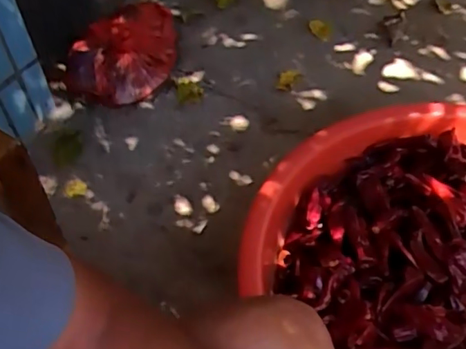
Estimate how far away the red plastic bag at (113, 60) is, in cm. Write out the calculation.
Opposite edges: (67, 55), (177, 55)
True size ≈ 23.9 cm
Apparent size = 177 − 67 = 110 px
Focal length ≈ 530 px
Depth = focal length × true size / apparent size = 530 × 23.9 / 110 = 115.2 cm
